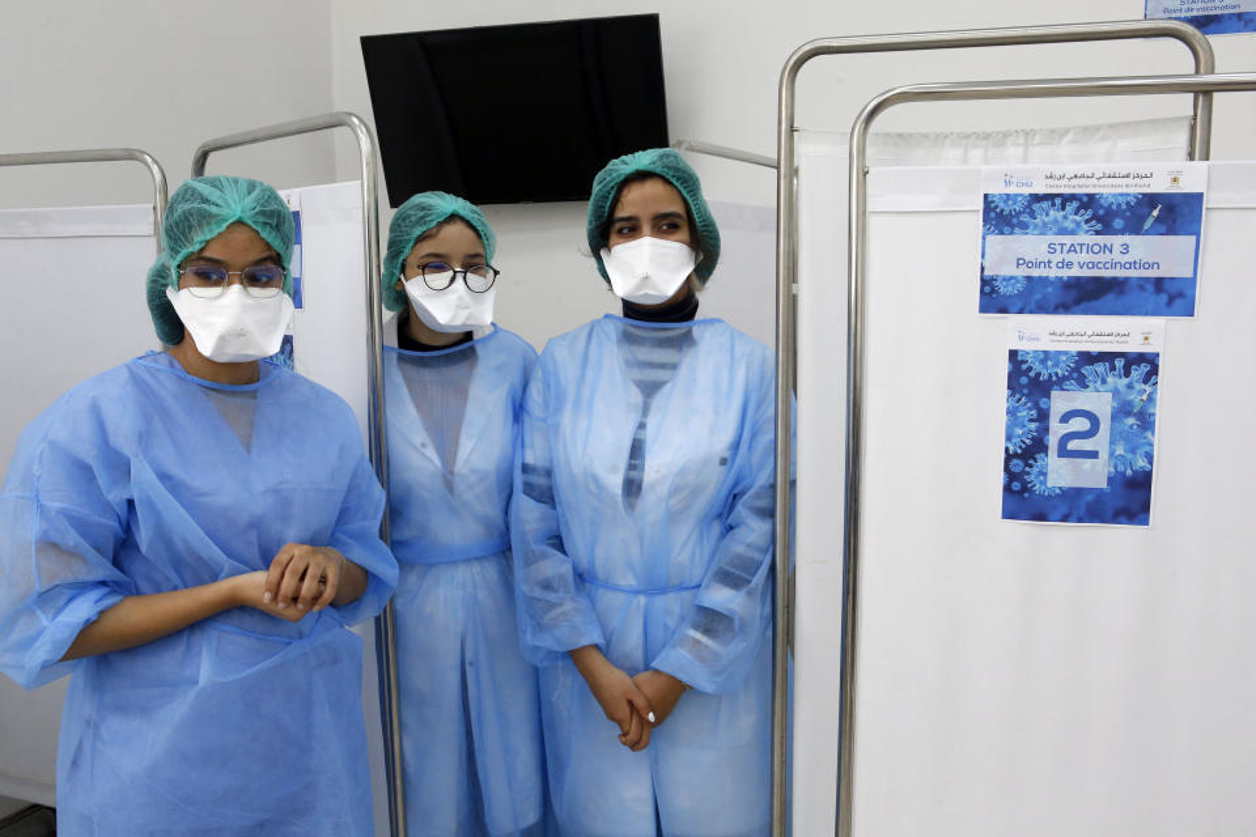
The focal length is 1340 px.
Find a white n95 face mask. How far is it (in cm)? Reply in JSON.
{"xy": [233, 323], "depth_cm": 171.8}
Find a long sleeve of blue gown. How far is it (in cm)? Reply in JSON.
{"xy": [734, 568], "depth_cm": 200.7}
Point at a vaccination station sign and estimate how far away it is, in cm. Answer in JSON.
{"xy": [1091, 238], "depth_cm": 170.8}
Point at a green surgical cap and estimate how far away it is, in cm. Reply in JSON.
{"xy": [206, 224], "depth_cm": 173.1}
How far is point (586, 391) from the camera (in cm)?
211.6
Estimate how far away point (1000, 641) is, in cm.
179.6
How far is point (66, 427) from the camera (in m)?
1.643
